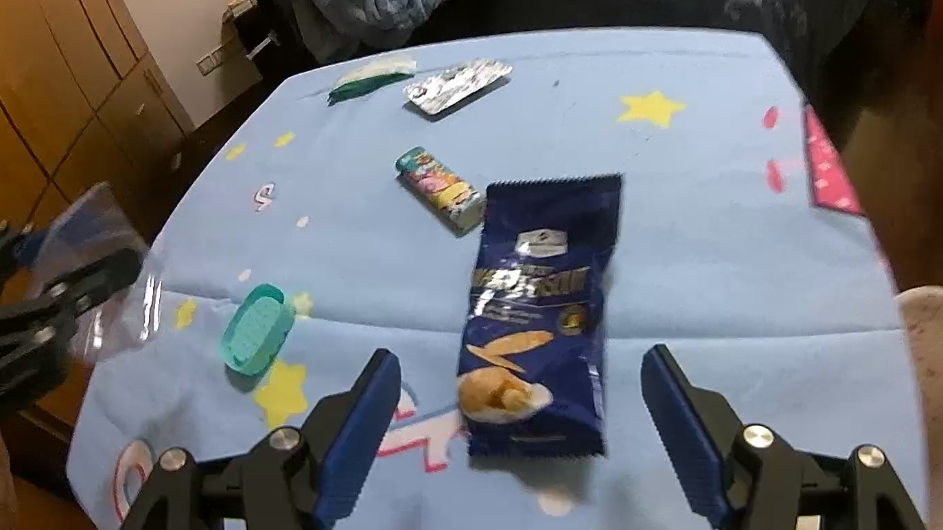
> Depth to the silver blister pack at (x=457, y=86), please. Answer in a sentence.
The silver blister pack at (x=457, y=86) is at a depth of 13 in.
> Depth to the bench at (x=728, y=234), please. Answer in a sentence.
The bench at (x=728, y=234) is at a depth of 8 in.
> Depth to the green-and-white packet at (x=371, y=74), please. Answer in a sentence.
The green-and-white packet at (x=371, y=74) is at a depth of 14 in.
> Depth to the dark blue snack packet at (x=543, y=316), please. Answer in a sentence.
The dark blue snack packet at (x=543, y=316) is at a depth of 7 in.
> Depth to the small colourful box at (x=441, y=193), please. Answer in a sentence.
The small colourful box at (x=441, y=193) is at a depth of 9 in.
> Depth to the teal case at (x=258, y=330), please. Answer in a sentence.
The teal case at (x=258, y=330) is at a depth of 8 in.
